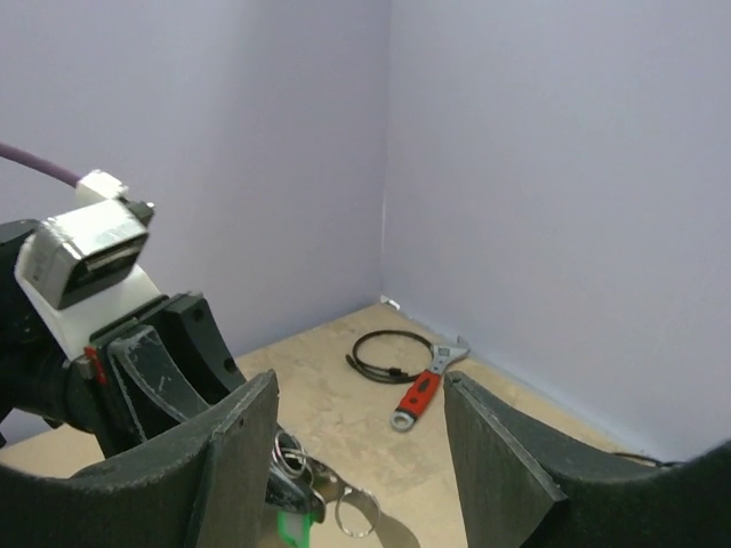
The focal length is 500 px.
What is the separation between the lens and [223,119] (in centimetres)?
74.1

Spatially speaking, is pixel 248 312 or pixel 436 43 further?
pixel 248 312

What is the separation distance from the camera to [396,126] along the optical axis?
0.920 m

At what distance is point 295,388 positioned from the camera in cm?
78.5

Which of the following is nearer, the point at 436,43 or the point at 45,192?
the point at 45,192

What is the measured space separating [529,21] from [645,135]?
0.741 feet

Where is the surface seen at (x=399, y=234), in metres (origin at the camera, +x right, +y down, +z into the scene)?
(0.067, -0.078, 0.989)

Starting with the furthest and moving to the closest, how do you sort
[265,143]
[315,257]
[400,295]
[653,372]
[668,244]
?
[400,295] > [315,257] > [265,143] > [653,372] > [668,244]

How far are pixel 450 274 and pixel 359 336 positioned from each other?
0.203m

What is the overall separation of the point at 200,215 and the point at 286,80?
0.251m

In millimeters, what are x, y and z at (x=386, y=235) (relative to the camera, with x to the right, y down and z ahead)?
(43, -78, 1020)

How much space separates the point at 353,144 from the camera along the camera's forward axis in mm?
907

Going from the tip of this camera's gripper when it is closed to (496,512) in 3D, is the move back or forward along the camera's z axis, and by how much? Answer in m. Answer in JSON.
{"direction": "back", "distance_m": 0.058}

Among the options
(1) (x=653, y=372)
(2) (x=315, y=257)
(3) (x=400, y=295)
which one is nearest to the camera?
(1) (x=653, y=372)

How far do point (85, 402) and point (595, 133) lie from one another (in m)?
0.639

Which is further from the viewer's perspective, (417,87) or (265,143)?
(417,87)

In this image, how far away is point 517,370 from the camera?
82.3 centimetres

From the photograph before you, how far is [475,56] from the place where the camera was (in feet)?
2.472

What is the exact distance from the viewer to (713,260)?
565 mm

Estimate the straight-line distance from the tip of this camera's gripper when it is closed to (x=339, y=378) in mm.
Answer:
678

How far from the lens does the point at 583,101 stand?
64.3cm

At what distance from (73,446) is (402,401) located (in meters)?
0.462

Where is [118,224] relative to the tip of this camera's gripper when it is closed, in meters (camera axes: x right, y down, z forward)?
(-0.112, -0.051, 0.079)

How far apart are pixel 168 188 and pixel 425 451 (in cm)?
52.0

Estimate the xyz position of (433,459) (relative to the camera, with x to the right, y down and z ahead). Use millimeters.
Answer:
(90, 246, 652)

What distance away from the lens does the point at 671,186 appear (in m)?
0.584

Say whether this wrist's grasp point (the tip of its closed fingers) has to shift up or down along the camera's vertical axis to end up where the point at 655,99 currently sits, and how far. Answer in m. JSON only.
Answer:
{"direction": "up", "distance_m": 0.232}
